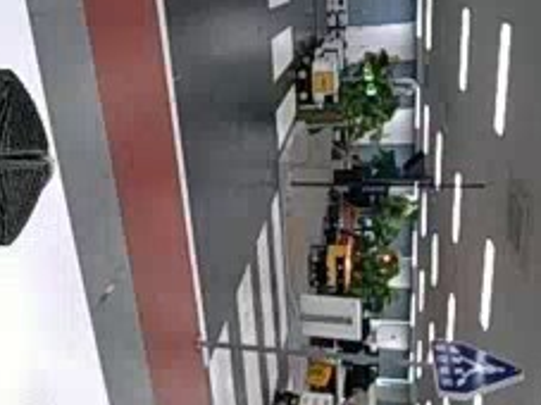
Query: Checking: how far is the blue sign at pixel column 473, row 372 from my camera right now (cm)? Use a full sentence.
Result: The distance from the camera to the blue sign at pixel column 473, row 372 is 300.8 centimetres.
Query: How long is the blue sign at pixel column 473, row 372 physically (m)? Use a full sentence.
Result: The length of the blue sign at pixel column 473, row 372 is about 0.470 metres.
